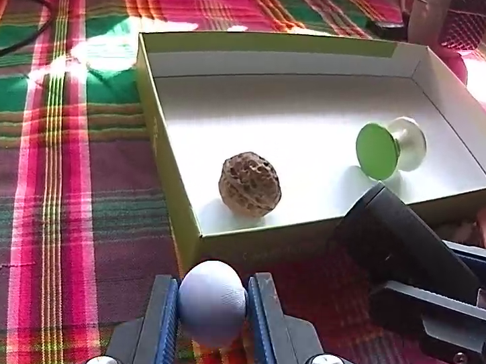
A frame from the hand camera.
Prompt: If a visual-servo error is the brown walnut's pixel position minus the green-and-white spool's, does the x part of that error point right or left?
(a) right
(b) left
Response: b

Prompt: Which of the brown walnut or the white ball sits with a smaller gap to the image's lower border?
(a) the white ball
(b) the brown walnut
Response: a

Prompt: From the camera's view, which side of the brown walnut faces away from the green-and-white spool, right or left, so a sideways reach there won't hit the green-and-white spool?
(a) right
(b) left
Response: b

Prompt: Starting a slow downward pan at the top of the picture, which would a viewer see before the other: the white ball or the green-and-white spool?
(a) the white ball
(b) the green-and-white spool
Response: b

